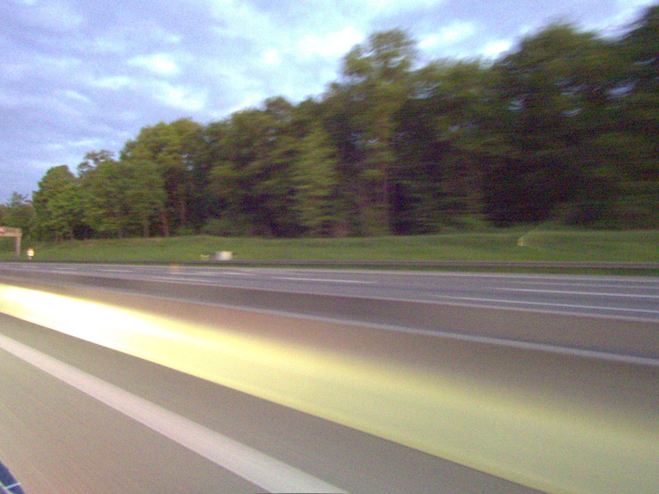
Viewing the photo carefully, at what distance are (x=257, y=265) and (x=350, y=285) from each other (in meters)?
23.8

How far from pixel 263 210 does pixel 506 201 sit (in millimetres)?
32377

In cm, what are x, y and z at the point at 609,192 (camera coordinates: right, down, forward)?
(2214, -417, 3400)

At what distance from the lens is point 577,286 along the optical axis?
16.9 meters

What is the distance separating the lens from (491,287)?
16312 millimetres

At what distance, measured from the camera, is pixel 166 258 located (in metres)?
53.0

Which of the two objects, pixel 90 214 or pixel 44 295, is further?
pixel 90 214

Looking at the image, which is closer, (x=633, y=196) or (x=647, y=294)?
(x=647, y=294)

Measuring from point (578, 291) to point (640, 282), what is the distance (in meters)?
6.03

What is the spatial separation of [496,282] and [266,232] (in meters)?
45.9

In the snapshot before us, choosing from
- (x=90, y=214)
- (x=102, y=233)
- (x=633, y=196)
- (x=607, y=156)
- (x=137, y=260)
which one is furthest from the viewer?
(x=102, y=233)

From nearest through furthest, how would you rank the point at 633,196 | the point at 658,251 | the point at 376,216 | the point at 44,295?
1. the point at 44,295
2. the point at 658,251
3. the point at 633,196
4. the point at 376,216

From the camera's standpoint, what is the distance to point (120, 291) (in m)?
9.33

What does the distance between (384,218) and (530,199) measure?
1892 cm

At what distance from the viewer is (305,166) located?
41.1 metres

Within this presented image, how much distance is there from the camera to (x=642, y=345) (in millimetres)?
3554

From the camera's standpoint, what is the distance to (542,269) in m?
25.4

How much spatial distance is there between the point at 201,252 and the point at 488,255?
35.2 metres

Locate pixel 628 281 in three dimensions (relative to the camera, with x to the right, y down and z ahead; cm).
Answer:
(1311, 148, 1891)

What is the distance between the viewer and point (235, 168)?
64352 mm

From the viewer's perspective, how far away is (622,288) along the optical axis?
51.6 feet

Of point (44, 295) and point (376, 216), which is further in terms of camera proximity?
point (376, 216)

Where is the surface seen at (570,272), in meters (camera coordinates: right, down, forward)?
(13.72, 1.40, 24.42)
